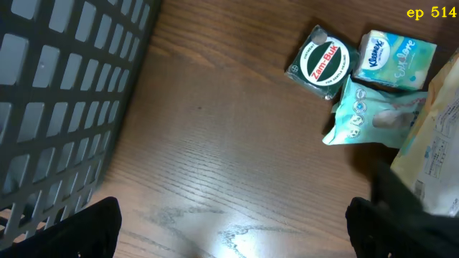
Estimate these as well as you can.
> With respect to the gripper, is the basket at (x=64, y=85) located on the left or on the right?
left
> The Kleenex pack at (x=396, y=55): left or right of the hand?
right
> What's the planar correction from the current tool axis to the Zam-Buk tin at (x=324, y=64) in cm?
10.8 centimeters right, then 2.2 centimeters up
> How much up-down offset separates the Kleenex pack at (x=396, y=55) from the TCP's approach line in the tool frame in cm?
3.3 centimeters up
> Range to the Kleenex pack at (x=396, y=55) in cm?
25.7 centimeters
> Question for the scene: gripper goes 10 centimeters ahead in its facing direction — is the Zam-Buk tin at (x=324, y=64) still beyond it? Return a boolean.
true
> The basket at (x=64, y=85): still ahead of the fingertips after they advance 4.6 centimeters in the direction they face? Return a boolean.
true
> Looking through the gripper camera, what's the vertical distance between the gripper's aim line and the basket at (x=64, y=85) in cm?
2.9 centimeters up
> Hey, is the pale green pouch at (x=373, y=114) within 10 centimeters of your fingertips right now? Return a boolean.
false
